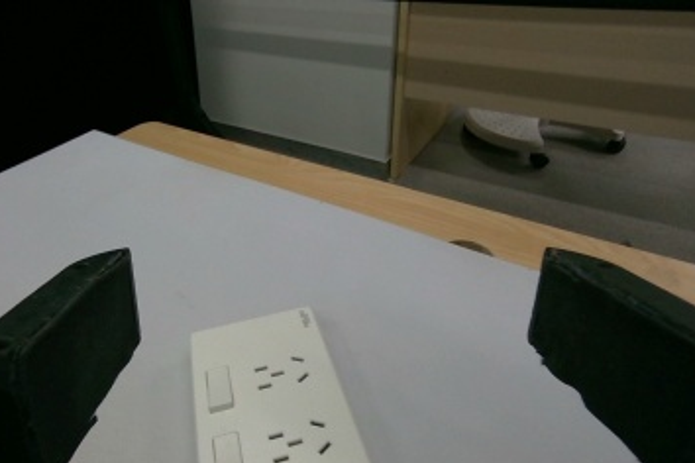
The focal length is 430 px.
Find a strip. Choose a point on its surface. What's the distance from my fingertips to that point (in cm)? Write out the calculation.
Where the fingertips would meet: at (329, 260), depth ≈ 11.2 cm
Strip: at (277, 403), depth ≈ 24.2 cm
Ahead = object depth − fingertip depth = 24.2 − 11.2 = 13.0 cm
Right of the fingertips ≈ -1.9 cm
Down from the fingertips ≈ 8.9 cm
Total distance = √(ahead² + right² + down²) = √(13.0² + (-1.9)² + 8.9²) = 15.9 cm
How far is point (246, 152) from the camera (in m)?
0.59
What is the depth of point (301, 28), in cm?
152.4
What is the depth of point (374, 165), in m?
1.66
